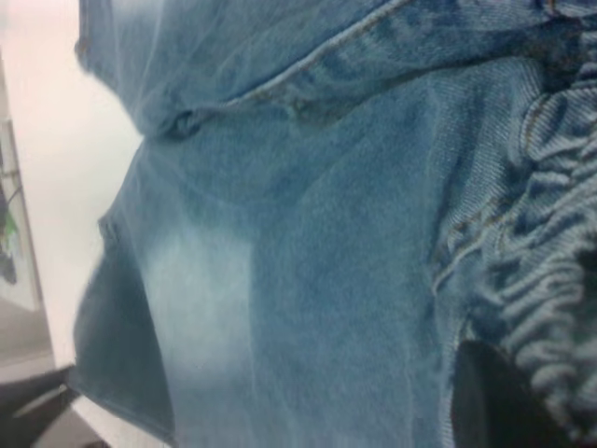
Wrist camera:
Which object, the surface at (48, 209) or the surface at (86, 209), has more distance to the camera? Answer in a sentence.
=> Seen from the camera, of the surface at (48, 209) and the surface at (86, 209) the further one is the surface at (48, 209).
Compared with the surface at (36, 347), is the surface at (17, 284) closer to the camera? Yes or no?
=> yes
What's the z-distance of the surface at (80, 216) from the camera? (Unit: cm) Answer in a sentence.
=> Looking through the camera, the surface at (80, 216) is about 64.3 cm away.
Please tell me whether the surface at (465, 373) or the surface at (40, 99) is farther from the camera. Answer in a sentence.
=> Given the surface at (465, 373) and the surface at (40, 99), the farther one from the lens is the surface at (40, 99).
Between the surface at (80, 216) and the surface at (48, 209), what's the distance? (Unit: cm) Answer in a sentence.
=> From the surface at (80, 216) to the surface at (48, 209) it is 13.7 cm.
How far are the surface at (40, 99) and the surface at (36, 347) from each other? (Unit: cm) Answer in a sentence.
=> A straight line from the surface at (40, 99) to the surface at (36, 347) would be 228.9 cm long.
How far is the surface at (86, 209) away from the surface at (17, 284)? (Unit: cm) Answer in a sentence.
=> Between the surface at (86, 209) and the surface at (17, 284), the distance is 133.2 cm.
